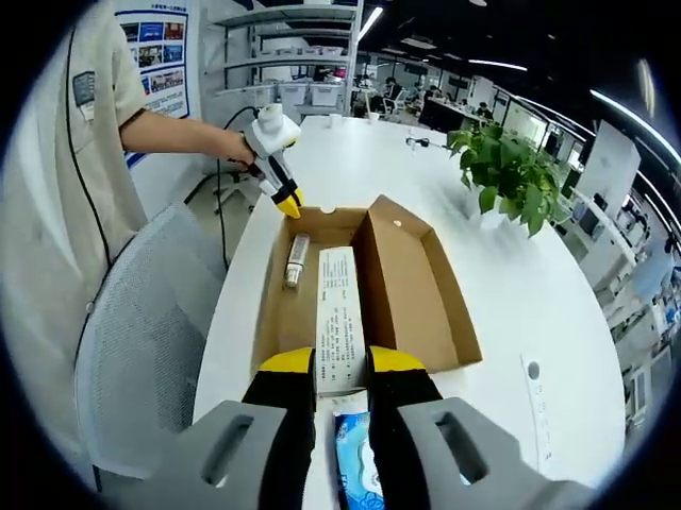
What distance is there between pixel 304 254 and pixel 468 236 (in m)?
0.434

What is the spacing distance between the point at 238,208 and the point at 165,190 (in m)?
0.709

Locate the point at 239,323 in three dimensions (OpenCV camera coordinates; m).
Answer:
(-0.164, 0.118, 0.323)

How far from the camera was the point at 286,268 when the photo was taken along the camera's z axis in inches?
15.05

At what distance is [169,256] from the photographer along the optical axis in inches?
11.27

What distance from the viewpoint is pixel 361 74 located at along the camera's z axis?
14.735 feet

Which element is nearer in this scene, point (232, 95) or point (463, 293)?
point (463, 293)

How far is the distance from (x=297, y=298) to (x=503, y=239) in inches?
23.76

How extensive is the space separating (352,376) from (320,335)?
29 mm

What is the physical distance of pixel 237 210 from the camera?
5.606 ft

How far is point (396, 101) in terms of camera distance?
13.630 ft

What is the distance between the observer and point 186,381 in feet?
0.798

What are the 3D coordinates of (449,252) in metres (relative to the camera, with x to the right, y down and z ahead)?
(0.253, 0.003, 0.485)

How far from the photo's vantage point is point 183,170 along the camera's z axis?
1.594 meters

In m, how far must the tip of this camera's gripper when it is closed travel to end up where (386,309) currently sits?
0.160

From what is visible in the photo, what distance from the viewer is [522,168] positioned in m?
0.376

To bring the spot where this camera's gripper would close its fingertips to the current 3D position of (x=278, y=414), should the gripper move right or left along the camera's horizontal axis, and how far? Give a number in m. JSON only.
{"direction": "left", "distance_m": 0.031}

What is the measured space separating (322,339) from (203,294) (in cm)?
34.5

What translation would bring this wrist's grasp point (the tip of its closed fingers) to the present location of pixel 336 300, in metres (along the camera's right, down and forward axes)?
(-0.014, -0.026, 0.002)

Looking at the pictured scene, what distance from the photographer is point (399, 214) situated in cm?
43.0

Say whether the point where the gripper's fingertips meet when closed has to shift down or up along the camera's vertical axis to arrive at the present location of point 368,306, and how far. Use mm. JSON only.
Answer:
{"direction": "down", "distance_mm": 33}

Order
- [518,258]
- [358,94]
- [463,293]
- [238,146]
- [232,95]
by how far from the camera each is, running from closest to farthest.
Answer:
[238,146] < [463,293] < [518,258] < [232,95] < [358,94]

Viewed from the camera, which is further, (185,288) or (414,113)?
(414,113)

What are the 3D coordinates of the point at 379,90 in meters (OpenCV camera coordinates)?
(0.915, -3.909, 4.400)

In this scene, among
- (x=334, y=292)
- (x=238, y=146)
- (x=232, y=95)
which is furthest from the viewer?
(x=232, y=95)

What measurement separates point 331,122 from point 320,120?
202mm

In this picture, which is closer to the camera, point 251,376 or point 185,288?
point 251,376
